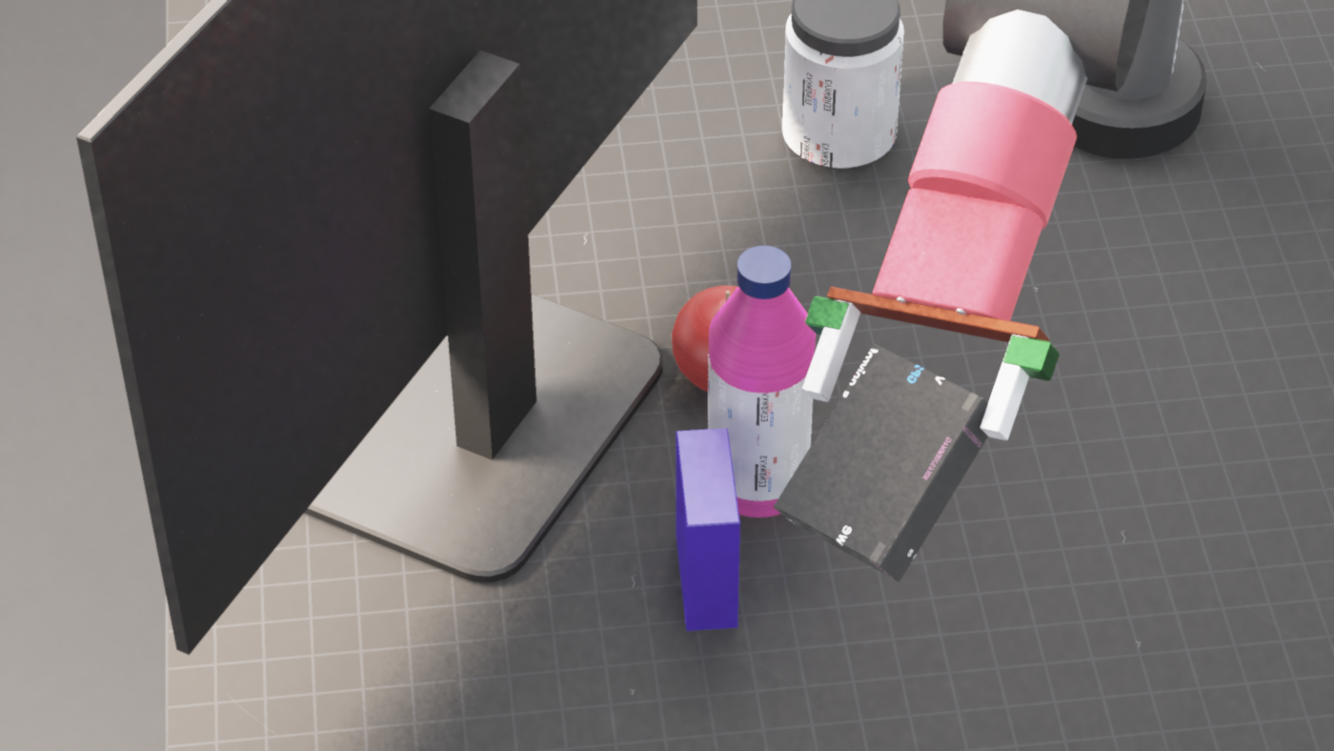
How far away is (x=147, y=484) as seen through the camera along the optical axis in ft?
4.839

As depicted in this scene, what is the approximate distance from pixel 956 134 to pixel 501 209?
29.9 centimetres

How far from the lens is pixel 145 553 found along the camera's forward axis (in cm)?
280.2

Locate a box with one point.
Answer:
(707, 529)

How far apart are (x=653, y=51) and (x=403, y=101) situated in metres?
0.331

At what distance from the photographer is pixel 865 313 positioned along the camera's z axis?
1531 mm

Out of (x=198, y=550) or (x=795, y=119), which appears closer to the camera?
(x=198, y=550)

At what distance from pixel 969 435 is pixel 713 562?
24.8 cm

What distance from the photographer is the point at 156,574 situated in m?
2.784

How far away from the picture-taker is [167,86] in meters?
1.350

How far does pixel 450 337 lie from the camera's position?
1729mm

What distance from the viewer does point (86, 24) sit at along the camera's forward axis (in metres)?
3.344

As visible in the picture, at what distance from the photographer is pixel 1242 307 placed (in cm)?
189.2

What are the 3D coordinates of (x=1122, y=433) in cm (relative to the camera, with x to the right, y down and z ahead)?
(27.9, 3.5, 181.7)

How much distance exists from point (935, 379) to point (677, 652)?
30.0cm

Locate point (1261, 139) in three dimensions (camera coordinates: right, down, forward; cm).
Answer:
(40.1, -15.9, 200.3)

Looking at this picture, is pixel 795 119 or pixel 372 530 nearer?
pixel 372 530

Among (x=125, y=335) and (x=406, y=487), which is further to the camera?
(x=406, y=487)
